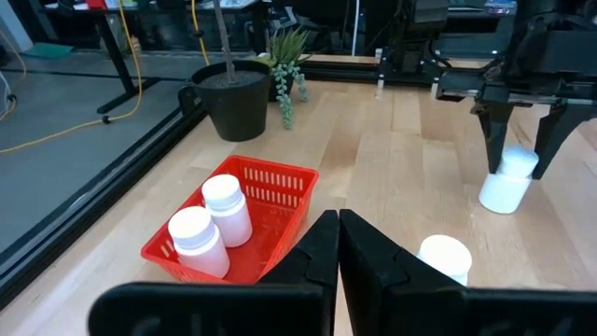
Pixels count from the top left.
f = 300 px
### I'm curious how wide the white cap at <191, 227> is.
3.4 centimetres.

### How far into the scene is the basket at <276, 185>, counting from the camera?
34.9 centimetres.

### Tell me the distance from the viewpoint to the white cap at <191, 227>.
25.1 centimetres.

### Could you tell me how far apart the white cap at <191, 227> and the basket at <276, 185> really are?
12.0 centimetres.

